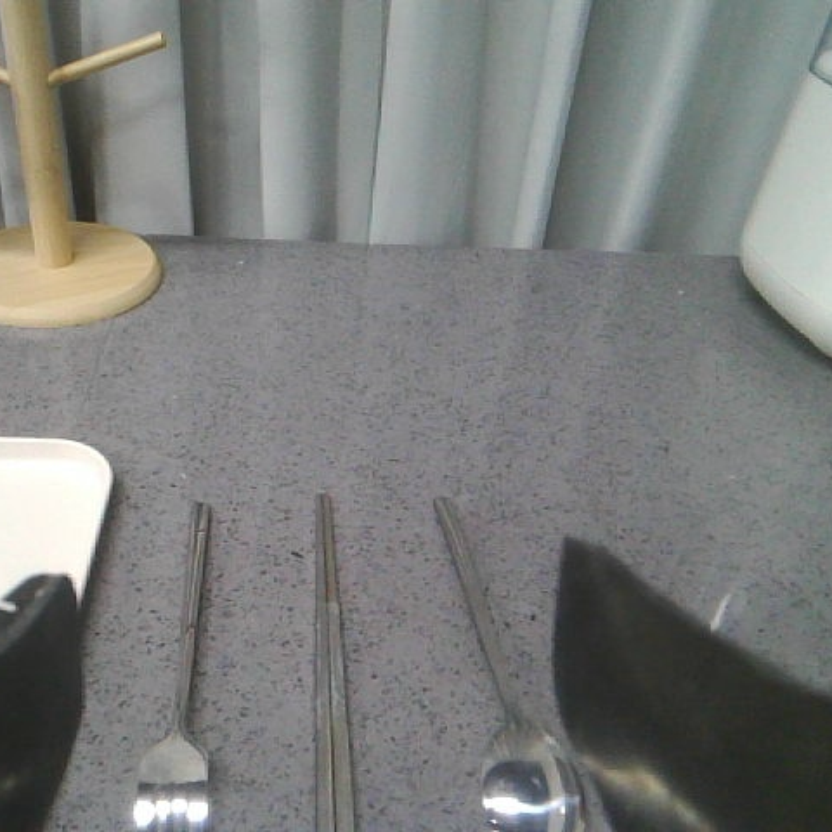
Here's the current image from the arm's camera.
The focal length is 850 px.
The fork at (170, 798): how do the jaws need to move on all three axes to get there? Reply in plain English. Head 1.9 inches to the left, 6.1 inches down and 4.9 inches forward.
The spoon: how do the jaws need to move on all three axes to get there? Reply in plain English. Head 3.0 inches to the right, 6.8 inches down and 5.8 inches forward.
